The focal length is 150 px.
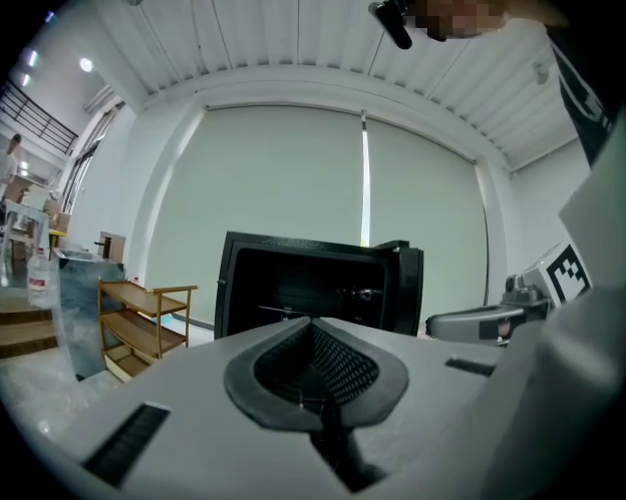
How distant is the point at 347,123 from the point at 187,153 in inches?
64.18

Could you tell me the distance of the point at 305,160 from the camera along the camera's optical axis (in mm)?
1138

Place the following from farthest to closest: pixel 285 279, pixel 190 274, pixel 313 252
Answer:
pixel 190 274, pixel 285 279, pixel 313 252

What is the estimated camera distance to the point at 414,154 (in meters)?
1.248

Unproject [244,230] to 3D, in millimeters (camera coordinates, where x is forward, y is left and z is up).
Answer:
(1039, 501, 138)

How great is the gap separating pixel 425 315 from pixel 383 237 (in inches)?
30.16

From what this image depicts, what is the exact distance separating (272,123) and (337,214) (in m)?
1.112

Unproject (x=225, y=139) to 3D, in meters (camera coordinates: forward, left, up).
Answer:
(1.115, 0.829, 1.045)

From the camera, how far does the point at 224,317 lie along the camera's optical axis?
0.278m

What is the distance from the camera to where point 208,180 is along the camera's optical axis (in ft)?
3.463

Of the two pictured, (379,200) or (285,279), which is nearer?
(285,279)

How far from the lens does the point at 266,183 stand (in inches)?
42.92

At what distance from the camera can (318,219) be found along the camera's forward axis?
1.091 meters

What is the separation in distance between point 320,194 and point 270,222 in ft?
1.424

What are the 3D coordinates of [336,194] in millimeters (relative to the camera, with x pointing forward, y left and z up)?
(1123, -183, 428)

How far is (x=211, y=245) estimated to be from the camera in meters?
1.006

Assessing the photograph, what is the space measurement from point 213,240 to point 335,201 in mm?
974

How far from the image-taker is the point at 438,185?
1.225 meters

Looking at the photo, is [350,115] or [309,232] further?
[350,115]

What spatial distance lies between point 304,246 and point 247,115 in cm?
175.5

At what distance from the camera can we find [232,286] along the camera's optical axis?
29.2 centimetres

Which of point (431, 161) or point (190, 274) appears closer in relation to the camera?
point (190, 274)

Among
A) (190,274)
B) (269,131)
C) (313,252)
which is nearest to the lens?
(313,252)
